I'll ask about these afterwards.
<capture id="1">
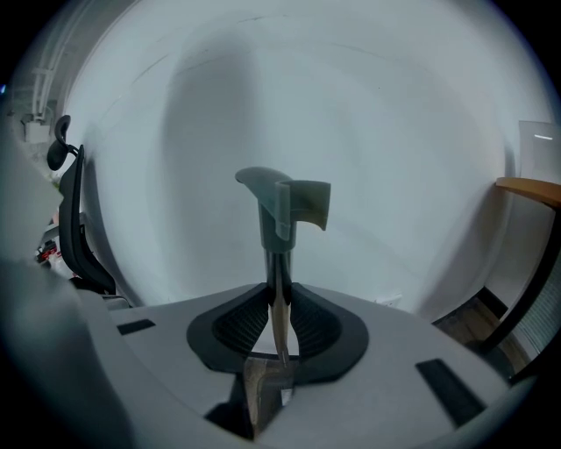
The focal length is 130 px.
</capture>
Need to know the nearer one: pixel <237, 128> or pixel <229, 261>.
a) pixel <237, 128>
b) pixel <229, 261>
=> a) pixel <237, 128>
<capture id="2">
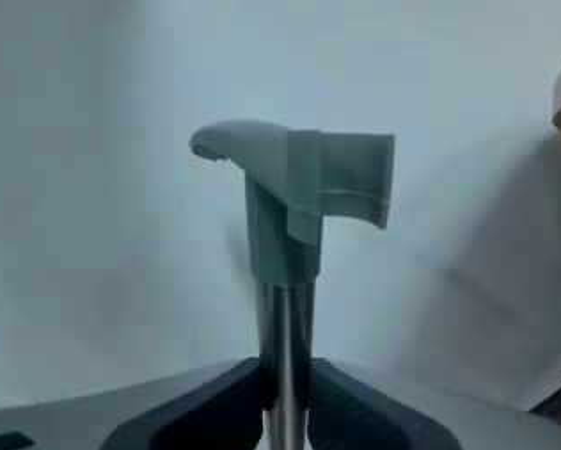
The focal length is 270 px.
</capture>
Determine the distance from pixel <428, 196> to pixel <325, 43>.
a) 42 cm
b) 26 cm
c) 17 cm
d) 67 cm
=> c) 17 cm
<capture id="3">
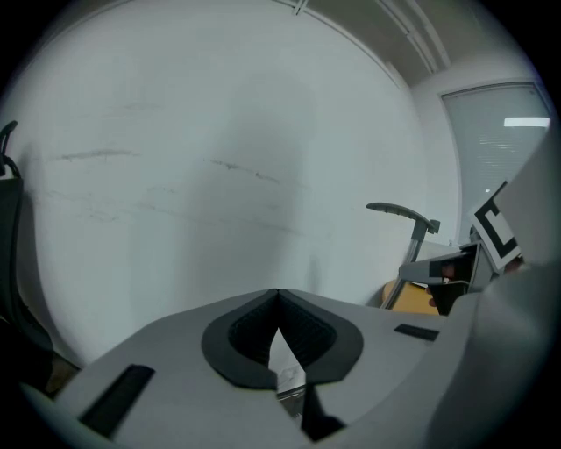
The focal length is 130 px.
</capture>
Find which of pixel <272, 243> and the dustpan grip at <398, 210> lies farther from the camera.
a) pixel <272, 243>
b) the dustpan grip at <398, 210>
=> a) pixel <272, 243>
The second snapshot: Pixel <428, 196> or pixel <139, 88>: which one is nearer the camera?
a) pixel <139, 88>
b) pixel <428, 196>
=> a) pixel <139, 88>
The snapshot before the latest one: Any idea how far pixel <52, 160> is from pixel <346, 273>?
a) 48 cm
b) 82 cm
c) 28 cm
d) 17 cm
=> c) 28 cm
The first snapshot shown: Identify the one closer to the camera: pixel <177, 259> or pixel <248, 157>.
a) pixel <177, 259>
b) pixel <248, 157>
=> b) pixel <248, 157>
